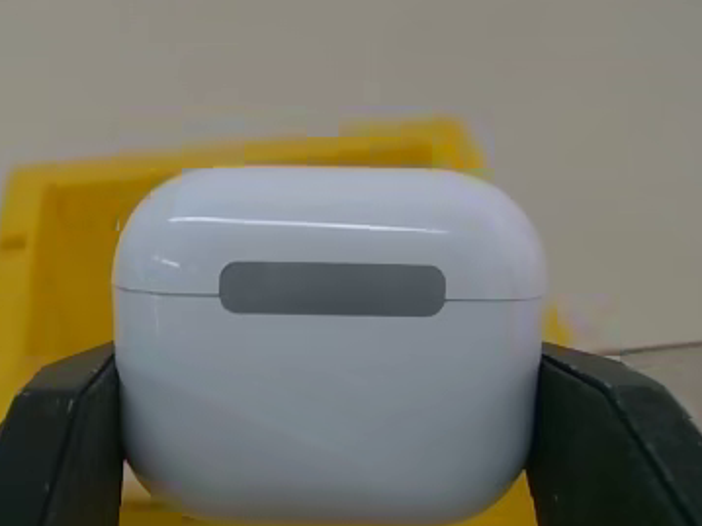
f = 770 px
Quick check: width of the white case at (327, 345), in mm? 48
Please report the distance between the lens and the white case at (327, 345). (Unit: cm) 8.4
